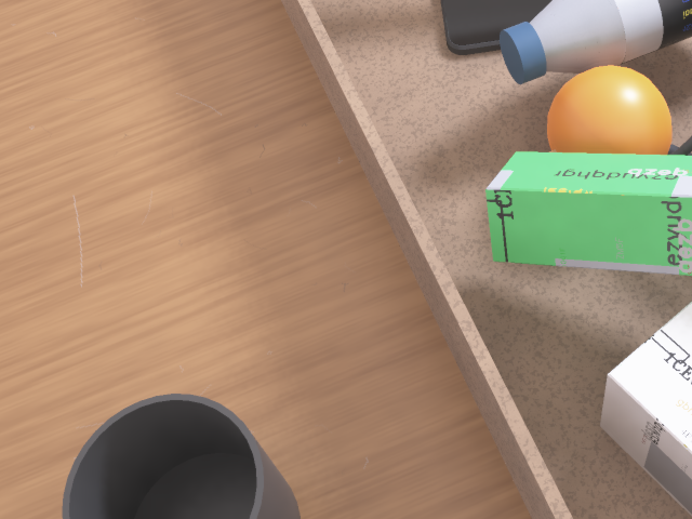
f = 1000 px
Question: Tell me how far into the scene the bottle seen at [606, 32] sits, measured from the camera. In centimetres, please. Roughly is fine. Tell me briefly.
Answer: Maybe 51 cm.

Question: Tell me how far into the scene the point at [318, 334] sits, measured from the camera. In centimetres, please. Roughly is fine. Tell me briefly.
Answer: Maybe 53 cm.

Question: Tell me how far into the scene the point at [344, 78] sits, measured from the camera. In centimetres, please. Roughly is fine. Tell me briefly.
Answer: Maybe 52 cm.

Question: Tell me how far into the scene the point at [623, 109] sits, measured from the camera. In centimetres, please. Roughly is fine. Tell me briefly.
Answer: Maybe 49 cm.

Question: Tell me how far into the scene the point at [95, 381] sits, measured from the camera. In centimetres, please. Roughly is fine. Tell me briefly.
Answer: Maybe 54 cm.

Question: Tell me how far into the scene the point at [189, 453] sits, measured from the camera. In centimetres, please. Roughly is fine. Tell me briefly.
Answer: Maybe 50 cm.

Question: what is distance of the point at [442, 150] to the camera
In centimetres, please. Roughly is fine. Tell me briefly.
Answer: I'd say 57 cm.

Question: Looking at this photo, what's the depth of the point at [474, 290]? In centimetres, please. Roughly is fine. Tell me briefly.
Answer: I'd estimate 52 cm.

